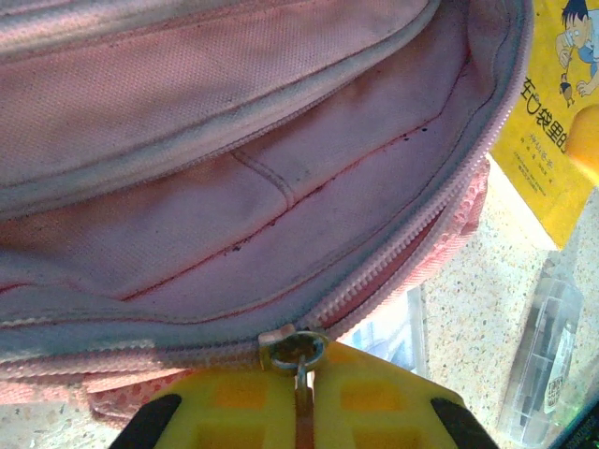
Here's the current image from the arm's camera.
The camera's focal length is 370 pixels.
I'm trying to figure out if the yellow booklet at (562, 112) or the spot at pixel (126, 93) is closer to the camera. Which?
the spot at pixel (126, 93)
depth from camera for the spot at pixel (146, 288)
8.2 cm
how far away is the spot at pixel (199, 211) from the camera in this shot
9.0 cm
